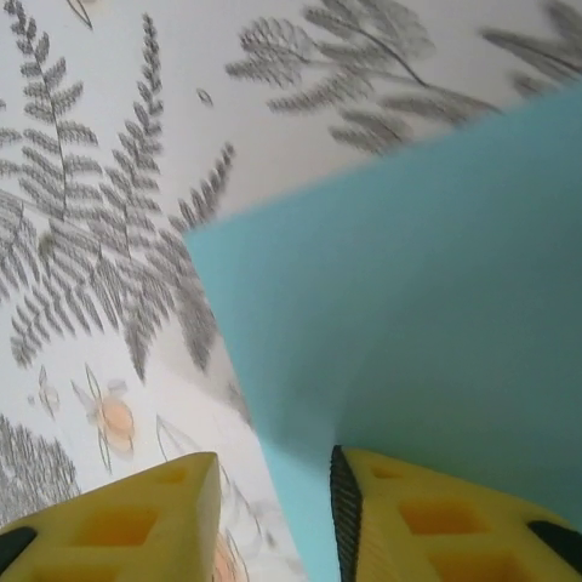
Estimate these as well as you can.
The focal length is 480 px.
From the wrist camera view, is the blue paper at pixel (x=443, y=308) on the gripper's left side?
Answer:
No
